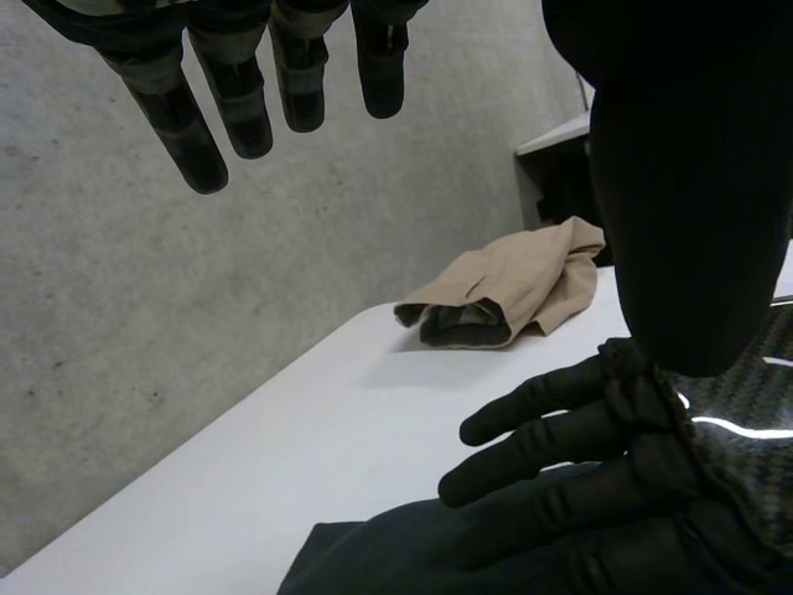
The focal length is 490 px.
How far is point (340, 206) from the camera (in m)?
0.953
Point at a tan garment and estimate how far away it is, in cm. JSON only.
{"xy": [527, 278], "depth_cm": 55.2}
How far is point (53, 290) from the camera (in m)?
0.554
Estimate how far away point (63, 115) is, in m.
0.584
